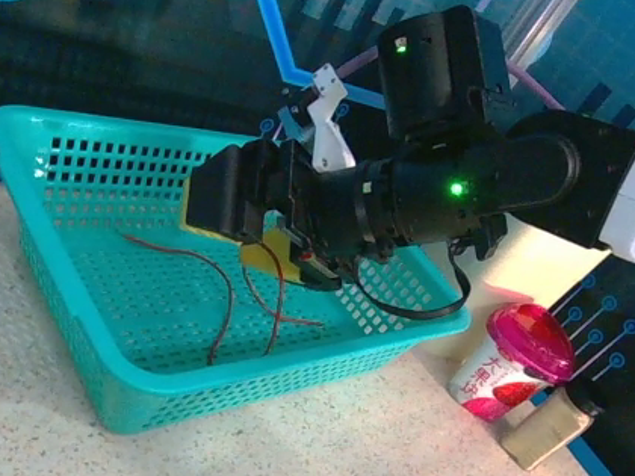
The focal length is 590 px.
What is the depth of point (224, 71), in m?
0.580
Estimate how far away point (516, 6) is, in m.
0.704
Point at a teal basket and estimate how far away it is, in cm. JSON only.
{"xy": [91, 179], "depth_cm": 48.4}
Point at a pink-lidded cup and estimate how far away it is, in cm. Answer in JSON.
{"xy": [525, 355], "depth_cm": 55.3}
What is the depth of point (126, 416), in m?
0.369
